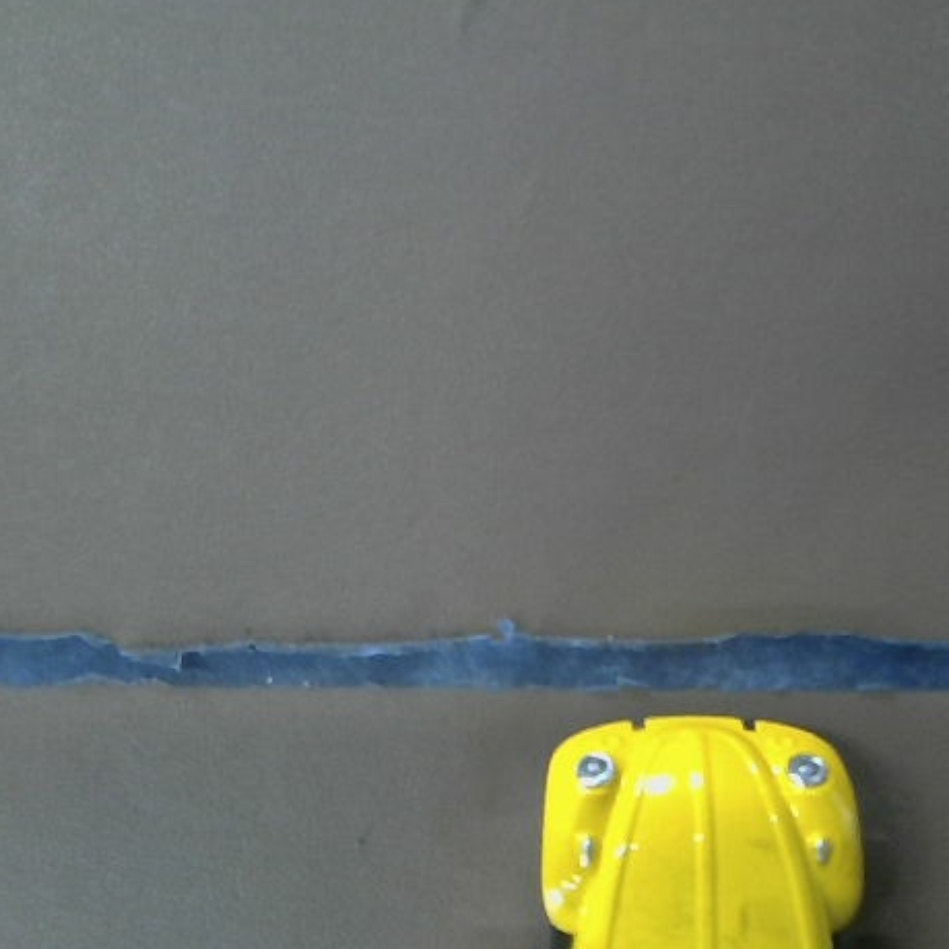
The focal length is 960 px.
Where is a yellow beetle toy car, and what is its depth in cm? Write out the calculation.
Location: (698, 830)
Endpoints: (543, 832), (859, 832)
Size in pixels = 859 - 543 = 316 px
True size: about 4.7 cm
Depth = focal length * true size / size in pixels = 960 * 4.7 / 316 = 14.3 cm
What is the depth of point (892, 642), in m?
0.159
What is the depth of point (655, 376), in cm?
15.9
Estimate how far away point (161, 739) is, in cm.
16.5
